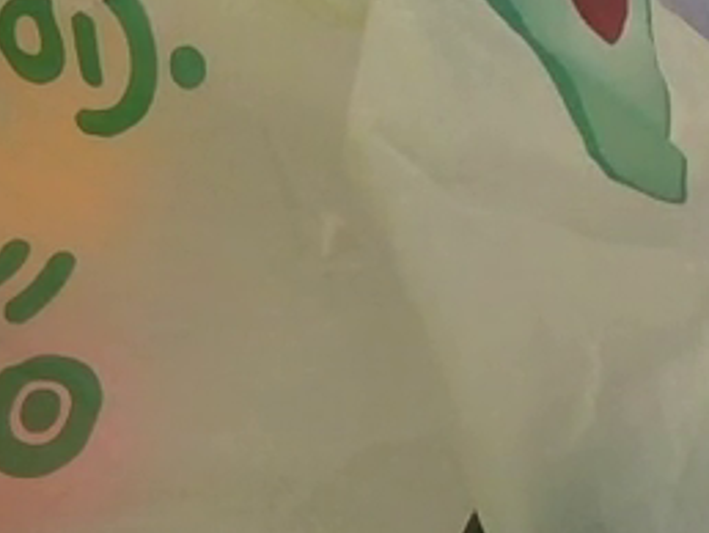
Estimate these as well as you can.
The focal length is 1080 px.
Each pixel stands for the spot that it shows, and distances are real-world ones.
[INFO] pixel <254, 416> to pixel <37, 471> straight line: 0.05 meters.
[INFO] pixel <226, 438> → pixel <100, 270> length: 0.05 meters.
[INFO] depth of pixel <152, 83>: 0.23 meters.
